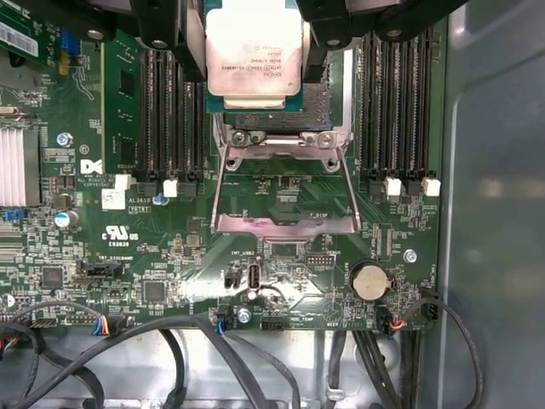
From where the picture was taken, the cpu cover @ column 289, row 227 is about 0.191 m away.
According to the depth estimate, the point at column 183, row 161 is 0.184 m from the camera.
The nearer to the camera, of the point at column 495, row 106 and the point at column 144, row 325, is the point at column 495, row 106.
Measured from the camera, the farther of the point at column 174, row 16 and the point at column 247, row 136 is the point at column 247, row 136.
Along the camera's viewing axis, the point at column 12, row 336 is 0.188 m out.
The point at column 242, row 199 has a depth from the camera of 0.189 m.
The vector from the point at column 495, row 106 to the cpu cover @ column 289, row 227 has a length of 0.115 m.
